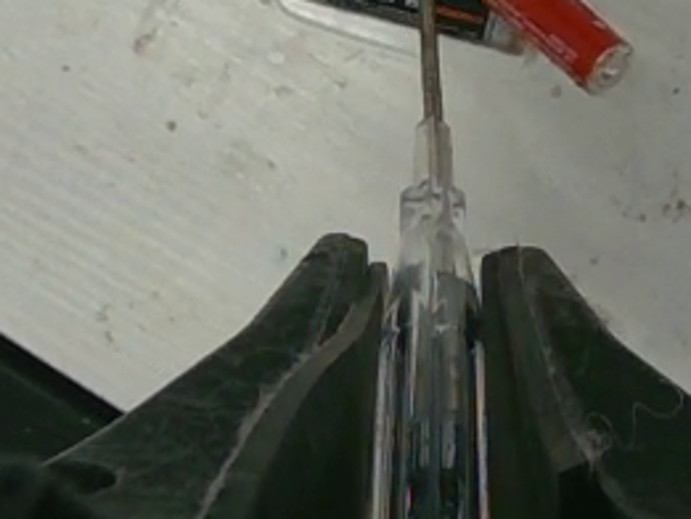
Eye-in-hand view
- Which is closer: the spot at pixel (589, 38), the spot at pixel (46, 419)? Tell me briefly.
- Should be the spot at pixel (589, 38).
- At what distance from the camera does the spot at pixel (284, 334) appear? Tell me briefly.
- About 105 mm.
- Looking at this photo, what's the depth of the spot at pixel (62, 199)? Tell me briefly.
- About 242 mm.
